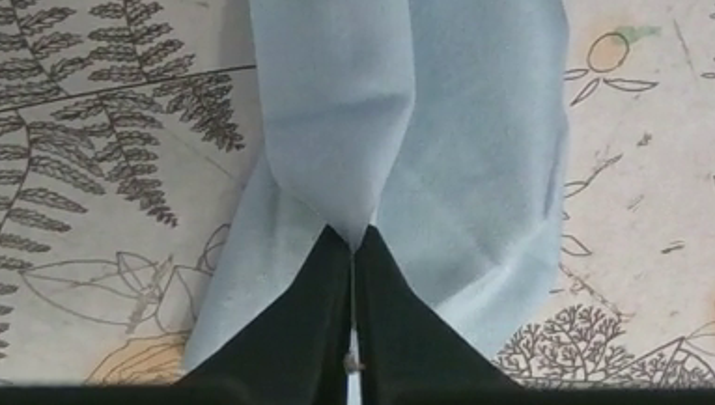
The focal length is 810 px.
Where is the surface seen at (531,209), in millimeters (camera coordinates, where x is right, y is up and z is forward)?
(33, -1, 155)

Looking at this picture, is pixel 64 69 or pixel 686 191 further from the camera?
pixel 686 191

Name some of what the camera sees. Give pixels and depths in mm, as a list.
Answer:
- light blue cloth (413, 19): 134 mm

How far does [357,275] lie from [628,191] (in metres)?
0.08

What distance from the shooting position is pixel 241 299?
0.16 m

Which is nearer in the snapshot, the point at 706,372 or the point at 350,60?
the point at 350,60

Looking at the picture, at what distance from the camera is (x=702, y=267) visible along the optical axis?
0.19 m

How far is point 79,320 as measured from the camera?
0.508 ft

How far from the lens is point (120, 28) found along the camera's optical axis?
12.8cm

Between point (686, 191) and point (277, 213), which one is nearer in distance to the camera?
point (277, 213)

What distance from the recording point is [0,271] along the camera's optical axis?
0.479 ft

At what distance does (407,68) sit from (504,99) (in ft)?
0.07

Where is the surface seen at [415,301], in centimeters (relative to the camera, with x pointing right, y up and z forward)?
(0.8, -1.3, 10.8)

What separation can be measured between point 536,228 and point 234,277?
0.06m

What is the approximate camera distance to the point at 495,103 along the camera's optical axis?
0.14 m

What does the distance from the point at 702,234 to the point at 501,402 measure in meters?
0.16

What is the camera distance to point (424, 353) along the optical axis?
3.53 inches

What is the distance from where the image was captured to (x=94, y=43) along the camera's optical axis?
0.420 ft
